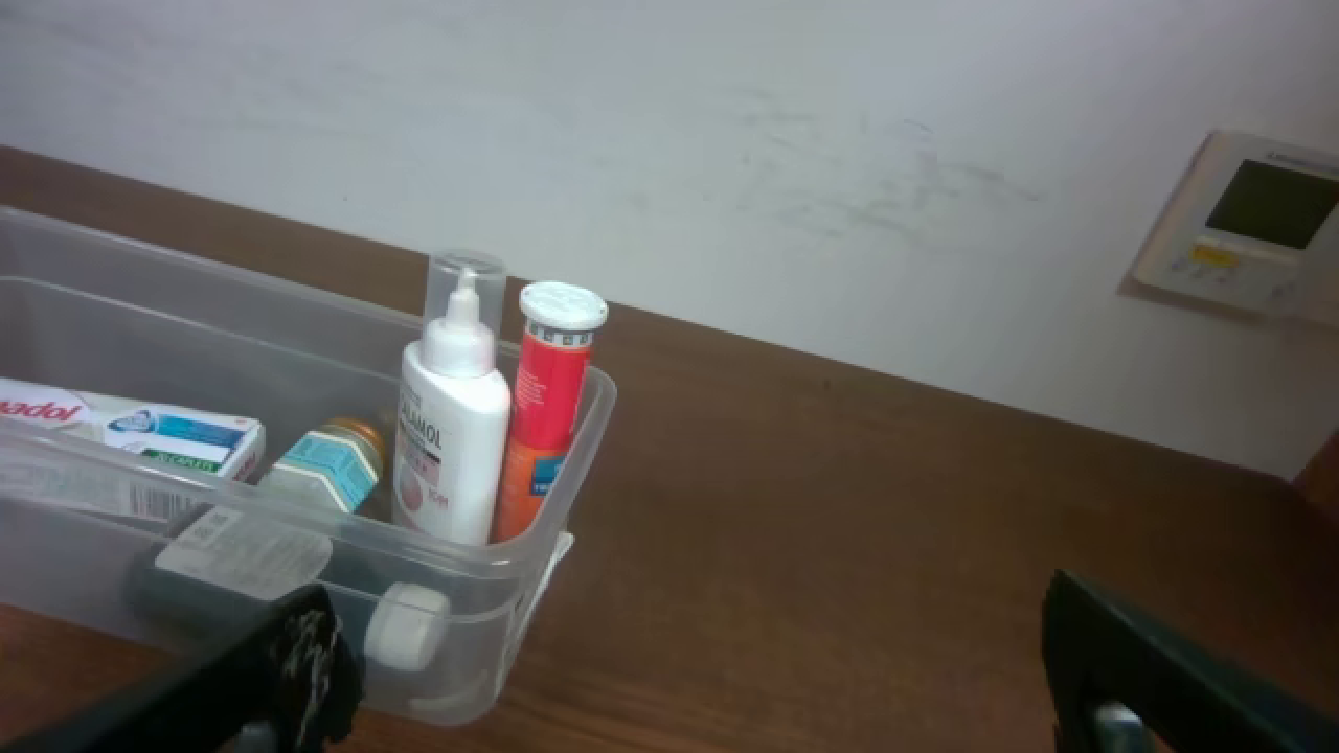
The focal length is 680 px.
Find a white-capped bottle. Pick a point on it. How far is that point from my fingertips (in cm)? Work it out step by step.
Where the fingertips would meet: pixel (662, 623), depth ≈ 9.5 cm
White-capped bottle: pixel (452, 385), depth ≈ 26.8 cm
Ahead = object depth - fingertip depth = 26.8 - 9.5 = 17.3 cm
Right of the fingertips ≈ -8.3 cm
Down from the fingertips ≈ -3.0 cm
Straight-line distance = sqrt(ahead^2 + right^2 + down^2) = sqrt(17.3^2 + (-8.3)^2 + (-3.0)^2) = 19.4 cm
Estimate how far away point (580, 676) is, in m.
0.283
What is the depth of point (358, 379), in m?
0.320
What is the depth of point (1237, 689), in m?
0.064
